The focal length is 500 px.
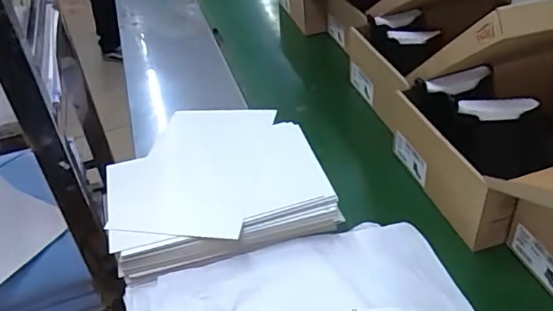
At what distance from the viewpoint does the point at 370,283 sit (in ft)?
2.14

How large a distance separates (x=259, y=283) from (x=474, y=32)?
41.8 cm

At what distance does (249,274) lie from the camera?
2.166ft

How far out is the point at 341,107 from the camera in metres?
1.19

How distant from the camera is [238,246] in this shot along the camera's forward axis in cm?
66.7

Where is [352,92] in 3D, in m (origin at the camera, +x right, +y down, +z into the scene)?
(0.175, -0.144, 1.156)

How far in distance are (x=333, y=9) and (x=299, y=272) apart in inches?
29.89

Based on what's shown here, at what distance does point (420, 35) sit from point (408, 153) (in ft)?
0.76

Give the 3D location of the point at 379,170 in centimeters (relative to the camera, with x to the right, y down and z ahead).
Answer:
(20.6, 3.0, 100.0)

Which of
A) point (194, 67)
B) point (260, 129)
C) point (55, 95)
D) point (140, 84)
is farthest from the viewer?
point (194, 67)

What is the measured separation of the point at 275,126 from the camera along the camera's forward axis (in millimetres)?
847

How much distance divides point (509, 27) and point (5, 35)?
1.876 feet

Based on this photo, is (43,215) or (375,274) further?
(43,215)

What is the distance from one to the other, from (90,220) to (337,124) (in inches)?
25.44

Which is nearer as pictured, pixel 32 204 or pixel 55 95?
pixel 55 95

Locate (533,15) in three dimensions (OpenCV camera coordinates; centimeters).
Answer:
(30.3, -16.5, 59.2)

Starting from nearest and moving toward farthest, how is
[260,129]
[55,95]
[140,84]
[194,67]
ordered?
[55,95], [260,129], [140,84], [194,67]

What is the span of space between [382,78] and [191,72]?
33.40 inches

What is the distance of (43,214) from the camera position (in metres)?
0.93

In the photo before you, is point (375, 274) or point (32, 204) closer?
point (375, 274)

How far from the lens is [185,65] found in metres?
1.65

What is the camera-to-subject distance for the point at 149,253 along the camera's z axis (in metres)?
0.67

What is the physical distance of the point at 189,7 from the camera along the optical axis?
141.7 centimetres
